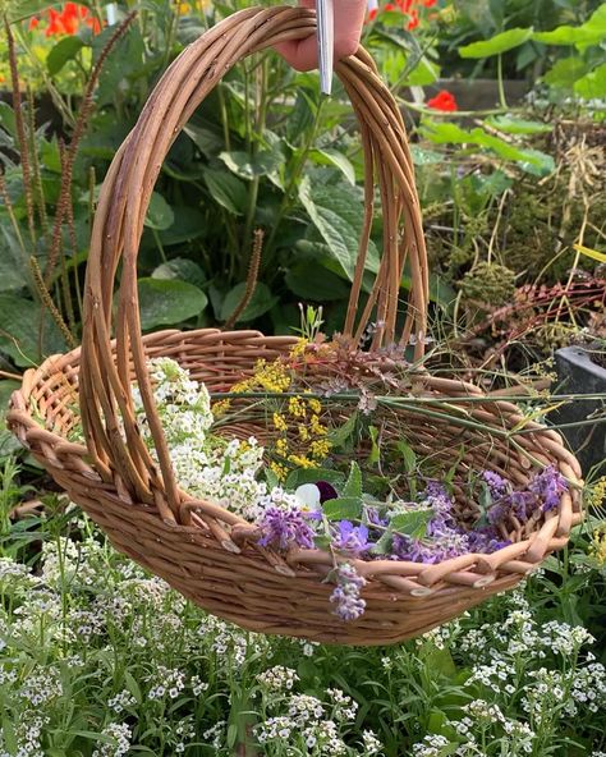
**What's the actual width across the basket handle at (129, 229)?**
26 centimeters

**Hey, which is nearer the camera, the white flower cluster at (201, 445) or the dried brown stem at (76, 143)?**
The white flower cluster

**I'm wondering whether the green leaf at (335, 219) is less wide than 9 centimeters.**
Yes

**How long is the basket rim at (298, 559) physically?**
39 centimeters

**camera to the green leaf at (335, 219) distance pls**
194 centimeters

